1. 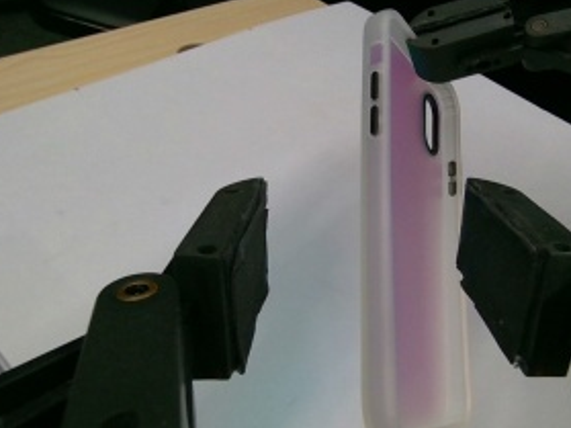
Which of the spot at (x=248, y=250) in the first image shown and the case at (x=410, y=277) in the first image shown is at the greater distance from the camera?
The case at (x=410, y=277) in the first image shown

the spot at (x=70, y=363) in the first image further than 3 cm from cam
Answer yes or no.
Yes

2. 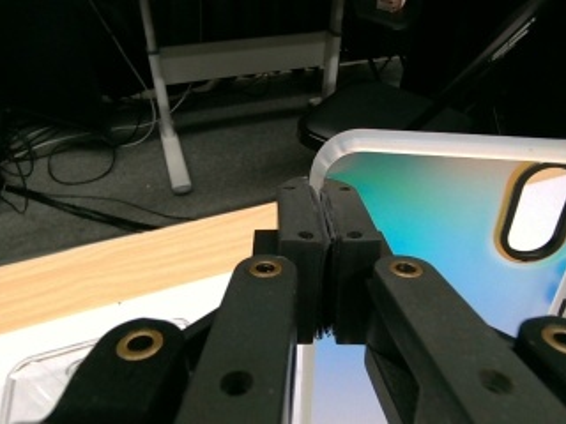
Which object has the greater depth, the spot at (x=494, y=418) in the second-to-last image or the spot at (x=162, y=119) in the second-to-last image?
The spot at (x=162, y=119) in the second-to-last image

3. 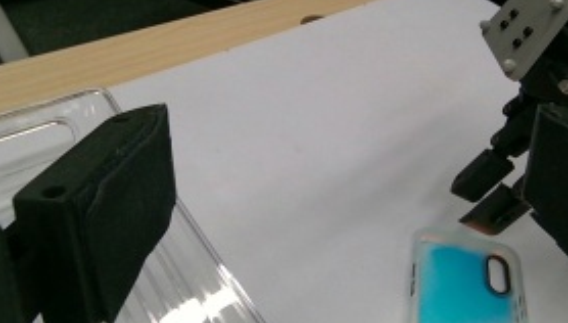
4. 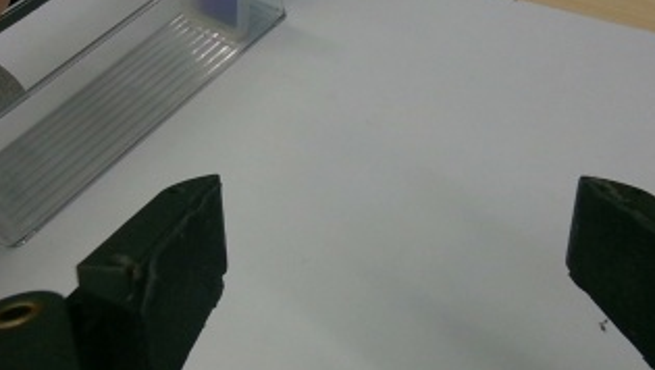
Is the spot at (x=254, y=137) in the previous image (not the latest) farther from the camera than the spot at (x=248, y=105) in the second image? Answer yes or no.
No

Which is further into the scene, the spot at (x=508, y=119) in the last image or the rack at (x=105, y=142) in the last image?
The rack at (x=105, y=142) in the last image

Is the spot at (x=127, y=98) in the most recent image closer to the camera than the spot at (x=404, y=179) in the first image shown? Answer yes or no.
No

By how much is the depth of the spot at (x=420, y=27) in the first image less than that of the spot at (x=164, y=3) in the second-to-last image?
147.0 cm

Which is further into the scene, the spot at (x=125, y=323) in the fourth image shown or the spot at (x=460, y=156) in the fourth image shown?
The spot at (x=460, y=156) in the fourth image shown

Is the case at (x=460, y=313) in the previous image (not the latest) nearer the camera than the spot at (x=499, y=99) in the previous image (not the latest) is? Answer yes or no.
Yes

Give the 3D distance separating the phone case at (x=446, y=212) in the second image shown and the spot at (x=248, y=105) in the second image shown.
186.4 cm

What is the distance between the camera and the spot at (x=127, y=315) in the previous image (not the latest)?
26.3 cm

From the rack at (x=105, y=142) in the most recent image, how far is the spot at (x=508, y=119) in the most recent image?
26.4 cm

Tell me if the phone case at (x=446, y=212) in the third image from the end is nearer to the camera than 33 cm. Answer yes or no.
Yes

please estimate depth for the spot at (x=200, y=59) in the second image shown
148.5 cm

